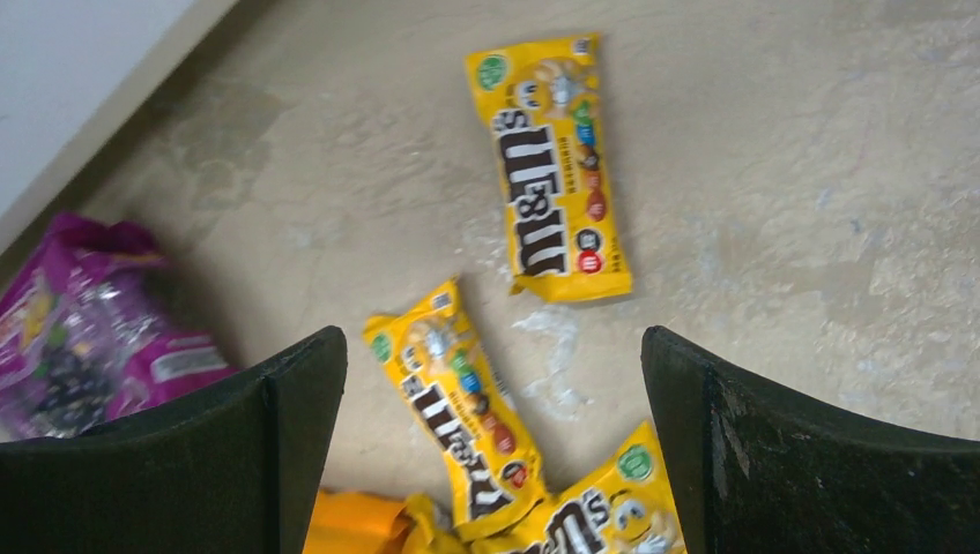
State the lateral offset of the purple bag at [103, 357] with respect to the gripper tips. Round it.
left by 22 cm

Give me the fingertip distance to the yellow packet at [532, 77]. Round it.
roughly 14 cm

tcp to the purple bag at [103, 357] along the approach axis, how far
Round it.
roughly 6 cm

